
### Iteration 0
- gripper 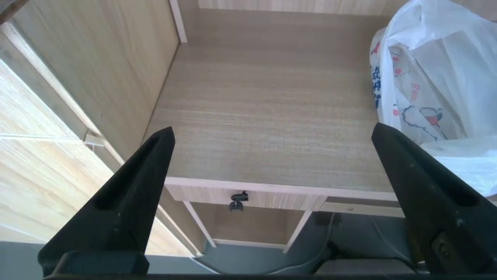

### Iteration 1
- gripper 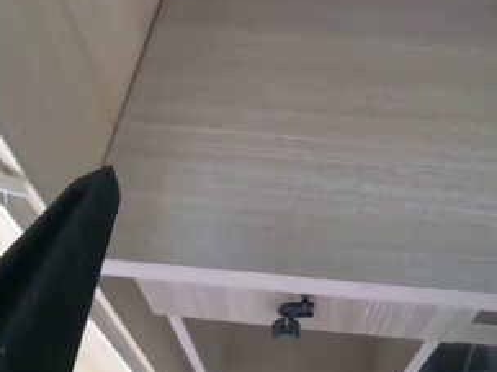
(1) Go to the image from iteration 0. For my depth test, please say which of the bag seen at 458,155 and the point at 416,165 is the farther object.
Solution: The bag seen at 458,155.
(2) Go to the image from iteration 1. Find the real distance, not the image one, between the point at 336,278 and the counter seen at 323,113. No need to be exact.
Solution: 6 inches.
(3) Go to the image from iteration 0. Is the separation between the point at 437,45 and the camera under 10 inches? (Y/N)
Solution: N.
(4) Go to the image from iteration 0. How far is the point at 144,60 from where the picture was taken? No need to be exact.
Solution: 16 inches.
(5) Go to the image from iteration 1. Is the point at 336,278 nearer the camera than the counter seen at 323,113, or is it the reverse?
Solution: The point at 336,278.
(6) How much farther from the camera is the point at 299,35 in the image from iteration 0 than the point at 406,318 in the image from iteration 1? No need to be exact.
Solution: 5 inches.
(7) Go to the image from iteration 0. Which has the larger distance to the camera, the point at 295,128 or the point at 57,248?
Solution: The point at 295,128.
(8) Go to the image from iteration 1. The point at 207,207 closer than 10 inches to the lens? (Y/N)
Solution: N.
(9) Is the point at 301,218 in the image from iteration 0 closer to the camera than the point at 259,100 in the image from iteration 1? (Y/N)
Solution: N.
